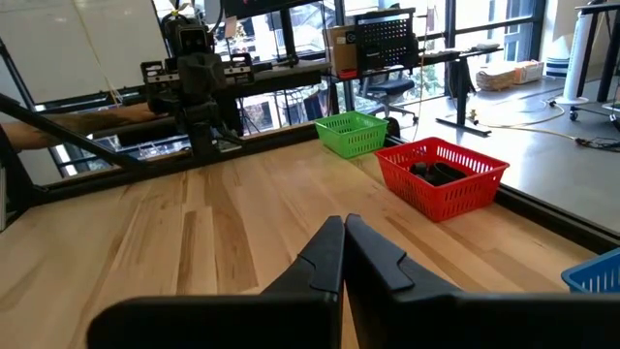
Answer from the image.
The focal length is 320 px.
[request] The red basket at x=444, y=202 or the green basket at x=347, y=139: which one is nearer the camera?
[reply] red basket
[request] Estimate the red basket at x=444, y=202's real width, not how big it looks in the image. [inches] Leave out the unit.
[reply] 6.3
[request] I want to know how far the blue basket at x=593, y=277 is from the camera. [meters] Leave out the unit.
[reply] 0.223
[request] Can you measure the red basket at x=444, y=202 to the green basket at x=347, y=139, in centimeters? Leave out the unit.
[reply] 27.0
